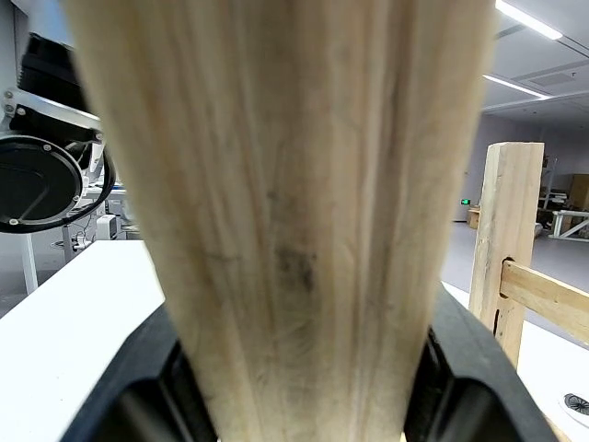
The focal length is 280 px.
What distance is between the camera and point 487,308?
23.8 centimetres

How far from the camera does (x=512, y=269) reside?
230mm

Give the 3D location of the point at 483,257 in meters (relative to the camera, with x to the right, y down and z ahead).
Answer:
(0.151, 0.019, 0.240)

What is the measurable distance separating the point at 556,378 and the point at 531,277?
0.633 feet

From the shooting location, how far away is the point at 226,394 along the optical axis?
0.204ft

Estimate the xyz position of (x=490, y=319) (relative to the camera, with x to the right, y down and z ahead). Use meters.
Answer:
(0.156, 0.071, 0.238)

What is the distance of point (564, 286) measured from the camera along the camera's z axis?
0.667 ft

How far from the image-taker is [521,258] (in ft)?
0.769

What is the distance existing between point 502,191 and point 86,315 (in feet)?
1.686

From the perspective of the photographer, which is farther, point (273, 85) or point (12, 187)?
point (12, 187)

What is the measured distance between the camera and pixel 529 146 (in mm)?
226

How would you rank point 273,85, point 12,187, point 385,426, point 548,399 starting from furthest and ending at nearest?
point 548,399, point 12,187, point 385,426, point 273,85

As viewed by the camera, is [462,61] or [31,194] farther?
[31,194]

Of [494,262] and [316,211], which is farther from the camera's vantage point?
[494,262]

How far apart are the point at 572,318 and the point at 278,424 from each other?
0.243m

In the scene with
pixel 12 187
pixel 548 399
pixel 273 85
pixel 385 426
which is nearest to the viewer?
pixel 273 85

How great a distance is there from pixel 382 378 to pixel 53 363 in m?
0.379

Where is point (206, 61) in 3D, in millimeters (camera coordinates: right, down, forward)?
(-13, -24, 38)

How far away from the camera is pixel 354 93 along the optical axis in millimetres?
39

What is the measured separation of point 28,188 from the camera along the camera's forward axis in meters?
0.205

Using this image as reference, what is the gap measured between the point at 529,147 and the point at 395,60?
25.7 centimetres

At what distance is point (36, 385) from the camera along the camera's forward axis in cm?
26.1

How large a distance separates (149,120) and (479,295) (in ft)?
0.905
